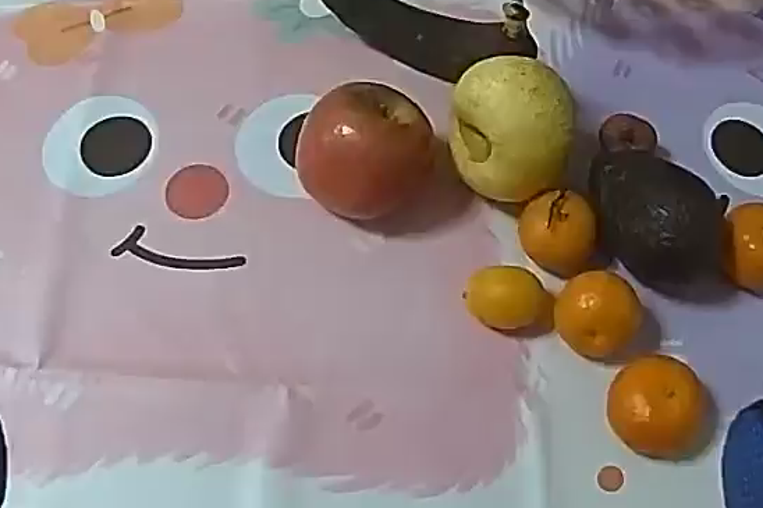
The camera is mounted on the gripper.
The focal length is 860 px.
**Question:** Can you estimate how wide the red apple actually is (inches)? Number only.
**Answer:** 2.7

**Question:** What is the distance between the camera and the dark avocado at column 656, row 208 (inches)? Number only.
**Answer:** 15.3

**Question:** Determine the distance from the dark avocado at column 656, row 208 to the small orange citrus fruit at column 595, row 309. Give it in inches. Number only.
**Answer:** 2.3

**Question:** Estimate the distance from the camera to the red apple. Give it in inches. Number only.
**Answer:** 16.0

